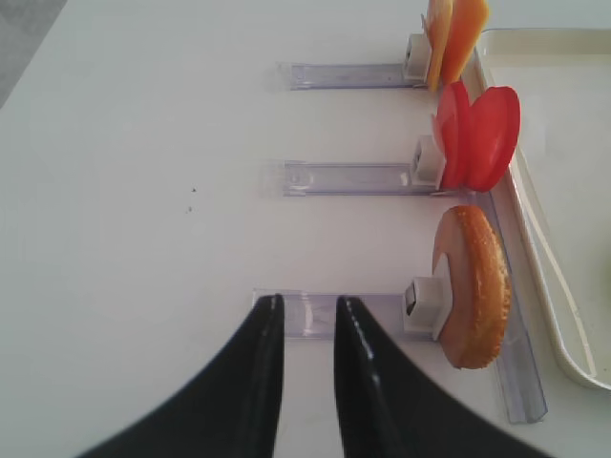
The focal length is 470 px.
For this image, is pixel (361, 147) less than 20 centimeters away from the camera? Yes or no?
no
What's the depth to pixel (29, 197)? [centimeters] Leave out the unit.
40.3
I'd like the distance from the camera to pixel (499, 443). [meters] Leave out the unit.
0.060
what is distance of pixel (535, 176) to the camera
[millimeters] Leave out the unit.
399
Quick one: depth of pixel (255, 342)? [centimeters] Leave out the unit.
9.1
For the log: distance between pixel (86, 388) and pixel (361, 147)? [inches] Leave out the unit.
11.2
